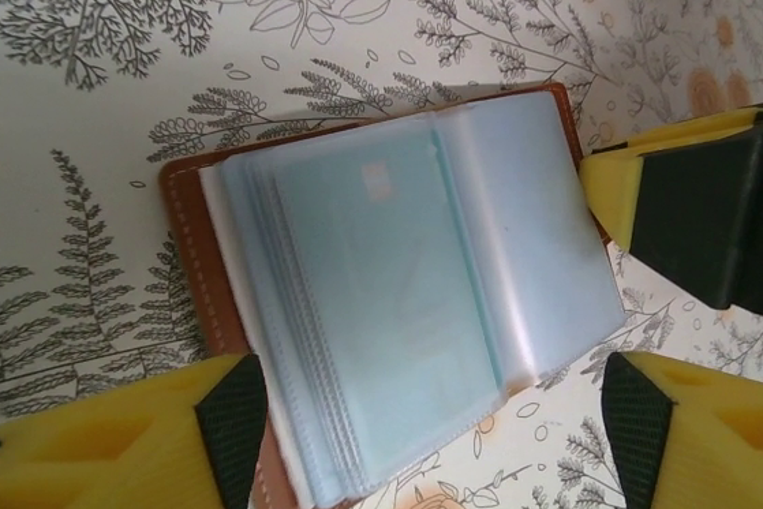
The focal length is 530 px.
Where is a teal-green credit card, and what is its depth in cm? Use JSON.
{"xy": [371, 265], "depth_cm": 14.6}
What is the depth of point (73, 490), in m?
0.059
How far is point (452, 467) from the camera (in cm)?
17.2
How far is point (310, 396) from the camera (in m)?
0.132
